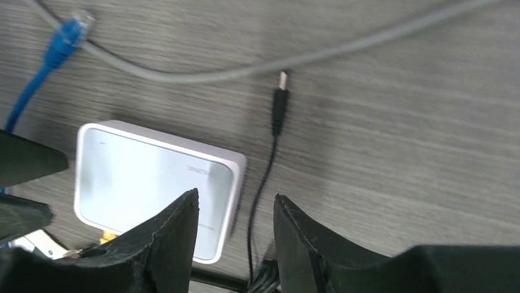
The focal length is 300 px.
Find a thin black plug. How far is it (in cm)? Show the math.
Pixel: (282, 92)
Endpoints: (277, 136), (283, 71)
Size in the image = √((283 − 277)² + (136 − 71)²) = 65 px
Real size ≈ 3.6 cm
Distance = focal length × real size ÷ size in the image = 300 × 3.6 ÷ 65 = 16.6 cm
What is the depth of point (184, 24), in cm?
17.6
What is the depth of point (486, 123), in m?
0.14
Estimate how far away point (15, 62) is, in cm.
21.8
